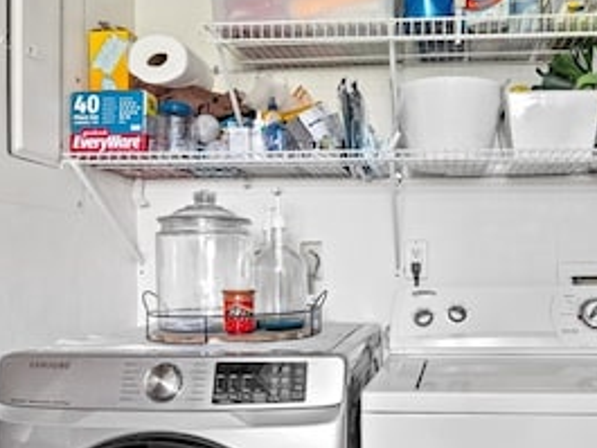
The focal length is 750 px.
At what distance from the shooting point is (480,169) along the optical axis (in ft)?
6.22

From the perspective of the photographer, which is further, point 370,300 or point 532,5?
point 370,300

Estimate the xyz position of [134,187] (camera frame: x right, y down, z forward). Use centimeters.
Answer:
(-46, -10, 222)

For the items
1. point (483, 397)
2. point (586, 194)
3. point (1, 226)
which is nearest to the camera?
point (483, 397)

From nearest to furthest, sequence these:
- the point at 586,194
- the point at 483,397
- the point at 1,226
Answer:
the point at 483,397 → the point at 1,226 → the point at 586,194

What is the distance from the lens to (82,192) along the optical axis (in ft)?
6.47

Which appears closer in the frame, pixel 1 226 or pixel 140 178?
pixel 1 226

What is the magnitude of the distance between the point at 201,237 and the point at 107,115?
38 centimetres

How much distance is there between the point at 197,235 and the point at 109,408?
0.65 metres

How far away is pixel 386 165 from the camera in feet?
6.20

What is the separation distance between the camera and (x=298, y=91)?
6.29 ft

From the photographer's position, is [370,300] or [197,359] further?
[370,300]

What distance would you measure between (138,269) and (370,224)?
2.24 feet

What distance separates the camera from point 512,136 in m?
1.71

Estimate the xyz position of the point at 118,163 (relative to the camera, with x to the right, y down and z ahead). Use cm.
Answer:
(-43, -15, 189)

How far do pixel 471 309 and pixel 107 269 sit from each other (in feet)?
3.19

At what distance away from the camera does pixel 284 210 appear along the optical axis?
2129mm

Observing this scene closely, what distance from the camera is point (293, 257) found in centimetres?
206

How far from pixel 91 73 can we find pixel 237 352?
3.08ft

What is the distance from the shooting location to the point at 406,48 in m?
1.90

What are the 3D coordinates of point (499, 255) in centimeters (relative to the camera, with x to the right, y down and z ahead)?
(55, 9, 201)

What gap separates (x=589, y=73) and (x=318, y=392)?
103 cm

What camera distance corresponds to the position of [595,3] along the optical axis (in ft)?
5.44
